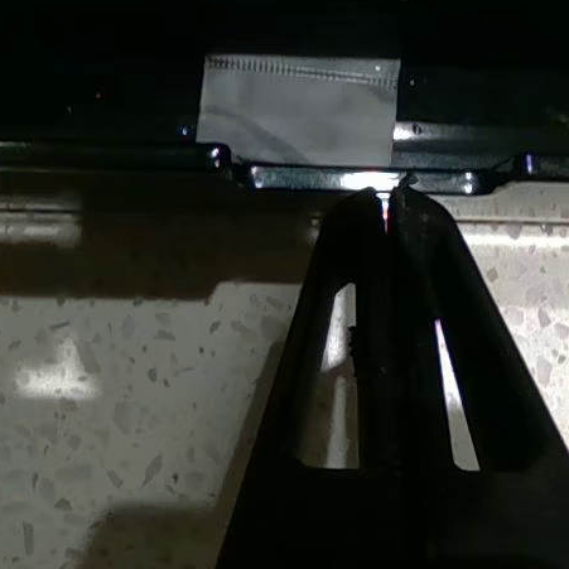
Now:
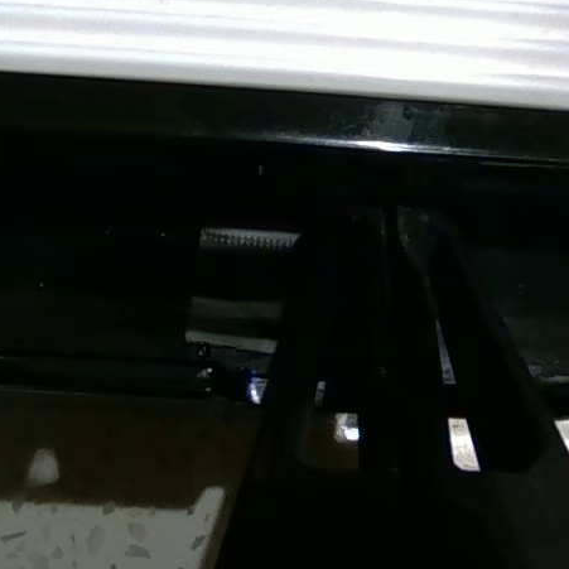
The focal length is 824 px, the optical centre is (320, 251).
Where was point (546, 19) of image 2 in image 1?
out of view
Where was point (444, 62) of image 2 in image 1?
out of view
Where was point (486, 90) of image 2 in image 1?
out of view
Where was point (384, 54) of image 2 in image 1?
out of view
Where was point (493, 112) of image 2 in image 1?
out of view
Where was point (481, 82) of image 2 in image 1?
out of view
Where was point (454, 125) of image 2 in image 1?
out of view
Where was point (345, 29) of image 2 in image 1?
out of view
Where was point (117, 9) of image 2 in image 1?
out of view
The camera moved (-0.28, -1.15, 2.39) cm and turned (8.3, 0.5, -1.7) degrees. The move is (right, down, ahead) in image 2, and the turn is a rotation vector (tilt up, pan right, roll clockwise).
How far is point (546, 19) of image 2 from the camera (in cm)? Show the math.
Match in image 1: out of view, so can't triangulate
Depth by eye ≈ 10.0 cm
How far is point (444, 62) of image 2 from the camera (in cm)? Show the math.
Match in image 1: out of view, so can't triangulate
Depth by eye ≈ 9.7 cm
